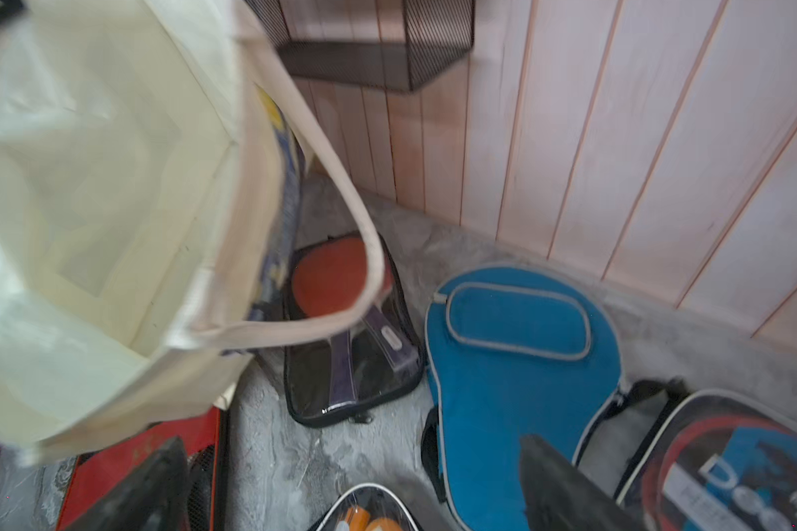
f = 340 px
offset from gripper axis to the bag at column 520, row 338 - 17.9 centimetres to the right, then 15.1 centimetres down
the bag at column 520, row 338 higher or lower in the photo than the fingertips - higher
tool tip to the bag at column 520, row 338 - 33.9 centimetres
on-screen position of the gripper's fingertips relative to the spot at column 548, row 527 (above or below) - above
